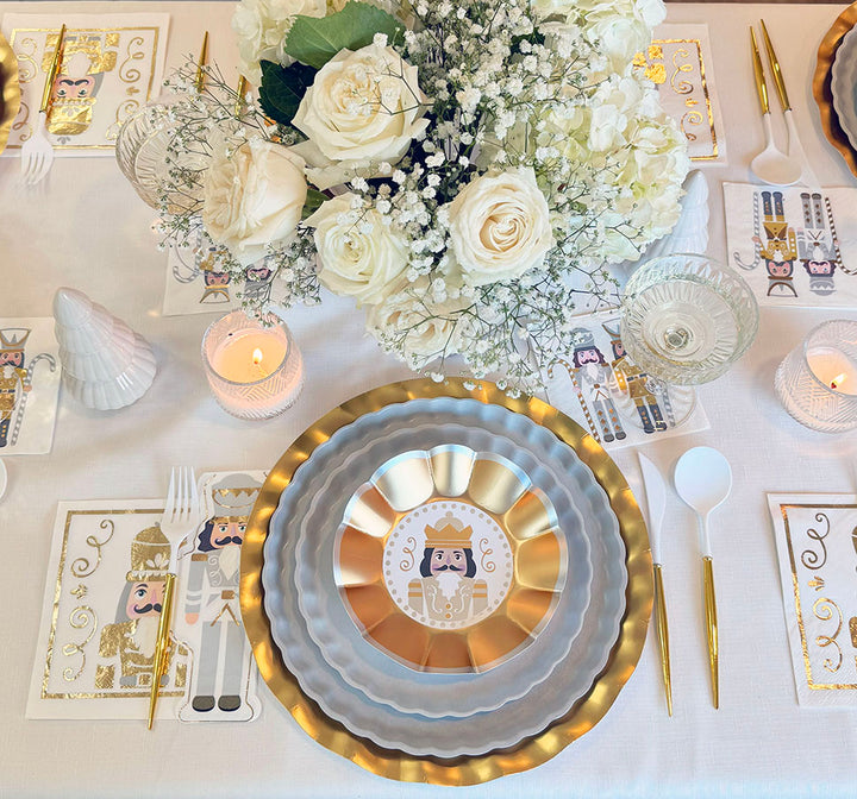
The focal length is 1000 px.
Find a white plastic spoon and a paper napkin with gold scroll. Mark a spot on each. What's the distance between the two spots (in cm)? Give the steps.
White plastic spoon: at (706, 497), depth ≈ 80.2 cm
Paper napkin with gold scroll: at (105, 614), depth ≈ 77.2 cm
Offset in the image plane ≈ 47.9 cm
Depth offset = 80.2 - 77.2 = 3.0 cm
Distance = √(offset in the image plane² + depth offset²) = √(47.9² + 3.0²) = 48.0 cm
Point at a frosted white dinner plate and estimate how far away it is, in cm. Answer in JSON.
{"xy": [508, 712], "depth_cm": 73.4}
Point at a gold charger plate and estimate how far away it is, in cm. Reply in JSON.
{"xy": [462, 763], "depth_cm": 72.6}
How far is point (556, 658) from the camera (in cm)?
72.6
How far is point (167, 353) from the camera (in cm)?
85.8
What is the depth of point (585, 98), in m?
0.647
